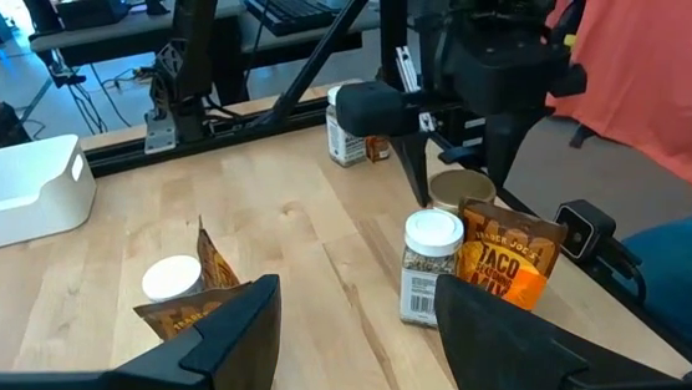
Q1. is a 20 mm opening between the fingers wide enough for the round white lid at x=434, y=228? Return a boolean.
A1. False

Q2. Would getting the white tray at x=20, y=178 to the round white lid involve moving it closer to the camera or farther from the camera?
A2. Closer

Q3. With respect to the white tray at x=20, y=178, does the packet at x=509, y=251 appear down or up in the frame?
A3. Down

Q4. For the round white lid to end up at the white tray at x=20, y=178, does it shift right or left?
A4. Left

Q5. With the packet as the destination, does the white tray at x=20, y=178 travel closer to the camera or farther from the camera?
A5. Closer

